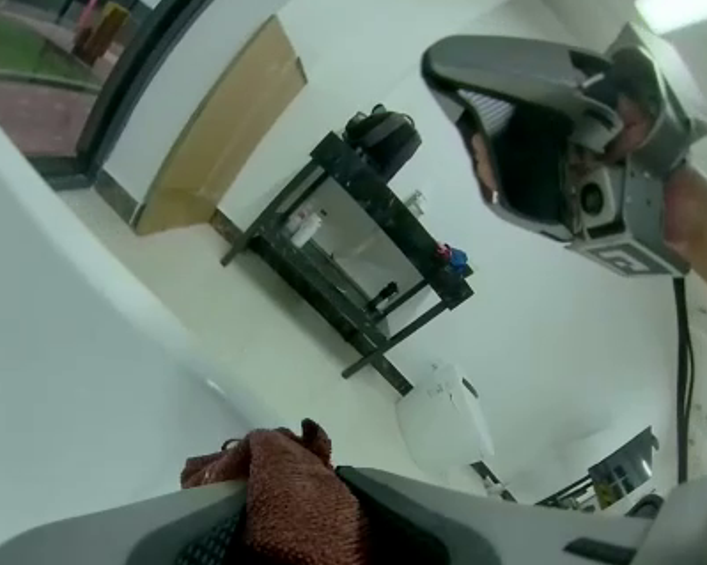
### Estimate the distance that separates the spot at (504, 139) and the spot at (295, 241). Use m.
Around 1.23 m.

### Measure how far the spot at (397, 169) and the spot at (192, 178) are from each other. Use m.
About 0.94 m.

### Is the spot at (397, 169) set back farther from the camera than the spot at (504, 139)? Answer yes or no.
yes

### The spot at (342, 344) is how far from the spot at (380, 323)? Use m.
Looks like 0.45 m.

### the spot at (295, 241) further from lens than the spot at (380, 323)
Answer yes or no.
no

